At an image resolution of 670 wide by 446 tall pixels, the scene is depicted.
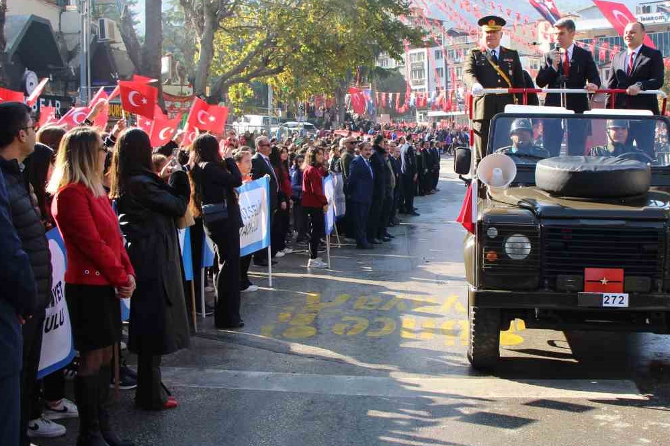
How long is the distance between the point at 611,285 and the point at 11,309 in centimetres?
451

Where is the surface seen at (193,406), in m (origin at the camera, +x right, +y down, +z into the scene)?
(-1.01, 1.32, 6.34)

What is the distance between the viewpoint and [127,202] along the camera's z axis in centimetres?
585

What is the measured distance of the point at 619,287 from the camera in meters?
6.43

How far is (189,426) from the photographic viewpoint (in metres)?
5.87

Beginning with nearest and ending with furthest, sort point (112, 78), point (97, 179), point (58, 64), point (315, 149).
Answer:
point (97, 179)
point (315, 149)
point (58, 64)
point (112, 78)

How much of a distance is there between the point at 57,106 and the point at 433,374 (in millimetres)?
18719

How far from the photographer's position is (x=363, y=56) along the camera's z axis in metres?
28.2

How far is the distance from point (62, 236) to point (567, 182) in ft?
13.0

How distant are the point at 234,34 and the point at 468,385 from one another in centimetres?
2378

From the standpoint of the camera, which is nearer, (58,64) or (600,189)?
(600,189)

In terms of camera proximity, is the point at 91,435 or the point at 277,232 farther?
the point at 277,232

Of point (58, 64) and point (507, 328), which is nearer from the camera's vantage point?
point (507, 328)

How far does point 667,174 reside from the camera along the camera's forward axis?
7646 mm

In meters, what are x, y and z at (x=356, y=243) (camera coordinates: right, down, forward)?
(0.42, 0.39, 16.35)

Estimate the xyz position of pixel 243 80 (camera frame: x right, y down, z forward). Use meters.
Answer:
(-3.03, -4.74, 28.84)

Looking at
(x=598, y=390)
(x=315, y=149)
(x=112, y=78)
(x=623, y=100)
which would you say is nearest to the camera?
(x=598, y=390)

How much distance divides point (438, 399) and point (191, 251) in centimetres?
361

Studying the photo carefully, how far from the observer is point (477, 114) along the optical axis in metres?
8.79

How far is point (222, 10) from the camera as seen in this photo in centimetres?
2575

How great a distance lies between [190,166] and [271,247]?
4.09 m

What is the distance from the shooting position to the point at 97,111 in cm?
1052

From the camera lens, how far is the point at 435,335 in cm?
867
